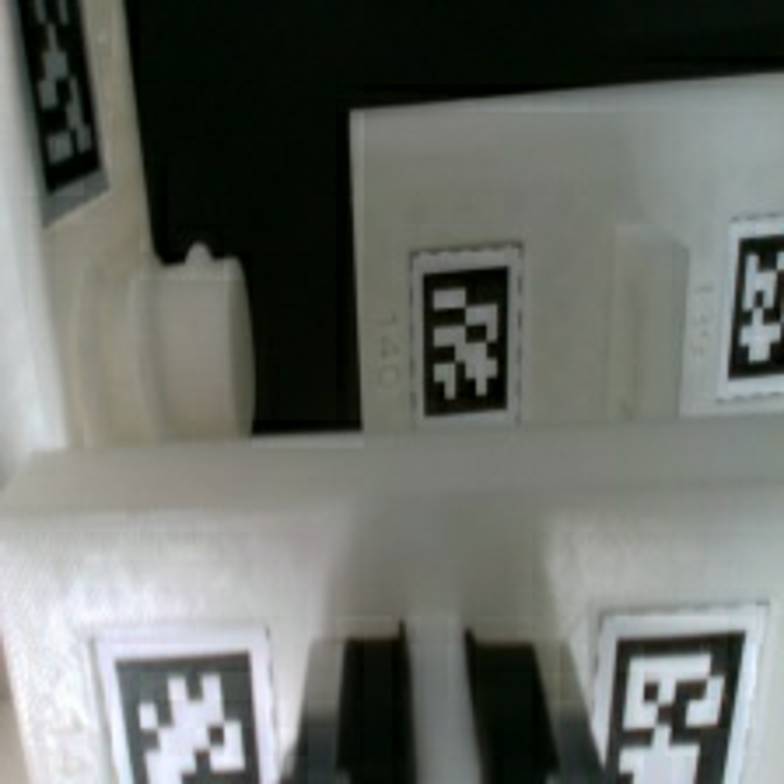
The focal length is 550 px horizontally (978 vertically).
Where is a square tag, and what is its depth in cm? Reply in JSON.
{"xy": [467, 302], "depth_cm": 12.6}
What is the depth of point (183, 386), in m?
0.097
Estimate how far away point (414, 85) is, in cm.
12.8
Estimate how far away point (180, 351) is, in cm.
9.7
